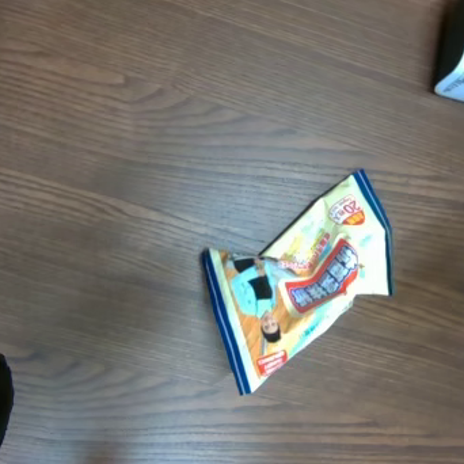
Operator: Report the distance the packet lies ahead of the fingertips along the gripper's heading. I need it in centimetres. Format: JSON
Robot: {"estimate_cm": 28}
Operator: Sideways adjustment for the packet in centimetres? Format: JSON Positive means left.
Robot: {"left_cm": -5}
